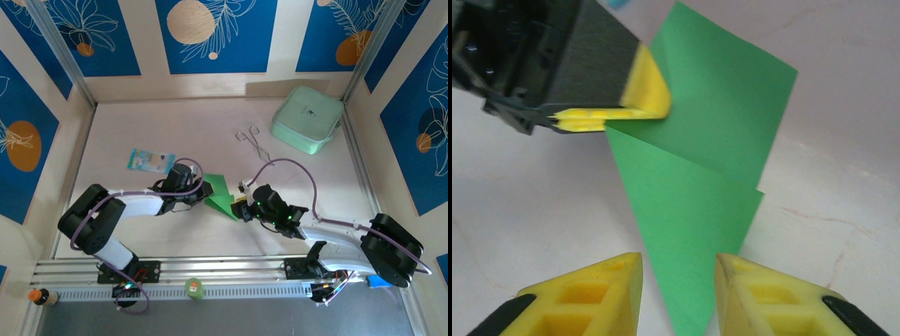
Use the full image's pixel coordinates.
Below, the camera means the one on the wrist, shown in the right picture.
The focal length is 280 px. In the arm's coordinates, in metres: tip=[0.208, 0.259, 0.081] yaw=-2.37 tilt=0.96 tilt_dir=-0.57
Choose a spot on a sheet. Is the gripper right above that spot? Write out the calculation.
Sheet: pixel (711, 133)
Going straight down, the gripper lands at: (715, 281)
Error right in the picture: about 0.004 m
Error up in the picture: about 0.091 m
Picture right, in the arm's axes = (cos(yaw), sin(yaw)) = (cos(-2.37), sin(-2.37)) = (-0.717, -0.697)
Picture up, in the arm's axes = (-sin(yaw), cos(yaw)) = (0.697, -0.717)
Move = error right * picture right + error up * picture up = 0.004 * (-0.717, -0.697) + 0.091 * (0.697, -0.717) = (0.061, -0.068) m
New position = tip + move = (0.208, 0.259) + (0.061, -0.068) = (0.269, 0.191) m
Distance to move = sqrt(0.061^2 + (-0.068)^2) = 0.091 m
Lined up (within 0.02 m)? 0.091 >= 0.02, so no
